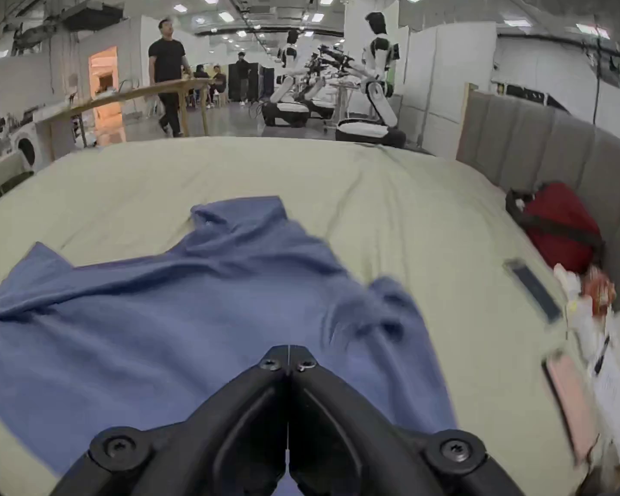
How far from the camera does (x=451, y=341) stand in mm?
236

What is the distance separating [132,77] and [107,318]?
761.6 cm

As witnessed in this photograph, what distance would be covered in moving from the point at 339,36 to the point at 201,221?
8.277 m

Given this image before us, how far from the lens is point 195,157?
65.7 centimetres

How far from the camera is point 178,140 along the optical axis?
0.872 m

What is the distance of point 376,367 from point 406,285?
0.130m

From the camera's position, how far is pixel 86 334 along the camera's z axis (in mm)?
172

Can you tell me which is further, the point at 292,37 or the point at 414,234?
the point at 292,37

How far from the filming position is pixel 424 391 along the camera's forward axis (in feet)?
0.600

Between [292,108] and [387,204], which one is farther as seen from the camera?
[292,108]

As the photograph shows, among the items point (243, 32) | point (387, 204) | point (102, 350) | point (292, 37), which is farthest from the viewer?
point (243, 32)

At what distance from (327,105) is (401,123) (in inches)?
62.05

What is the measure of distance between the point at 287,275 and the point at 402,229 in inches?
9.28

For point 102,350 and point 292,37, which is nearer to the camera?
point 102,350

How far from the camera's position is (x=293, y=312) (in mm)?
243

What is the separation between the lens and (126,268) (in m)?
0.244

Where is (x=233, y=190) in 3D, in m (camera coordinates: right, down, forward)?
(-0.156, -0.117, 0.472)

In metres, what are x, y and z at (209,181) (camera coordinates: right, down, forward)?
(-0.225, -0.151, 0.507)

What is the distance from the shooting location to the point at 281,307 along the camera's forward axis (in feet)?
0.811

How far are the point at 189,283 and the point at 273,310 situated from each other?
10.2cm

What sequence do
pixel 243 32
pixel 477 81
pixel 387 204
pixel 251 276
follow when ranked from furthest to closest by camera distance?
pixel 243 32
pixel 477 81
pixel 387 204
pixel 251 276

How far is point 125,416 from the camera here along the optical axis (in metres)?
0.130

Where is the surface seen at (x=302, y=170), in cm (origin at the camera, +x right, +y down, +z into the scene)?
(-1.9, -19.7, 60.0)
